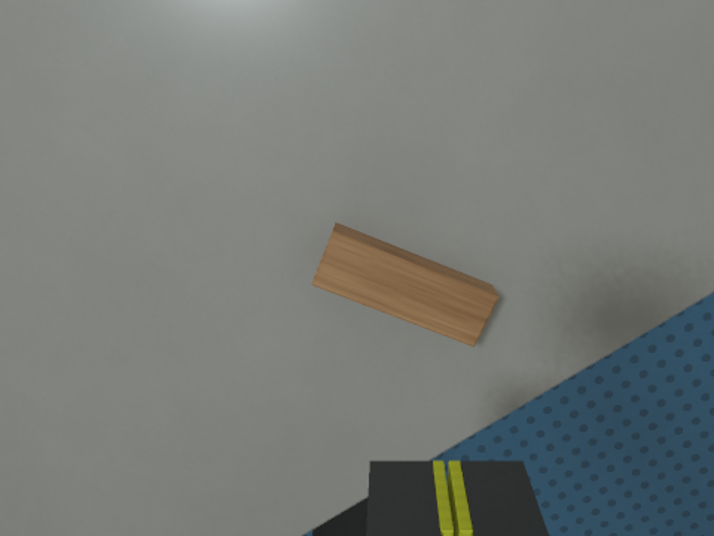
(1) How far back from the lens is the block @ (405, 285)? Report lengths in cm.
Solution: 22.2
(2) closest to cam between the point at (624, 350) and the point at (586, 252)?
Solution: point at (586, 252)
(3) How far does the camera sit from the point at (66, 240)? Report lengths in cm.
Solution: 23.9
(4) If I'm looking through this camera, how far away is the point at (586, 100)? Report lengths in cm.
Solution: 21.4
(5) Check the photo: how much farther is the point at (287, 502) than the point at (155, 206)? Report lengths in cm.
Solution: 4.0
(6) What's the as-the-crow-flies distance from the point at (287, 502) to the block @ (405, 285)? Report lengths in cm.
Solution: 12.5
(7) The point at (317, 46) to the point at (586, 100), how far? Report lengths in cm.
Solution: 10.1
(8) How far away from the viewer does the point at (317, 46) sit? Report lengths in cm.
Solution: 21.3
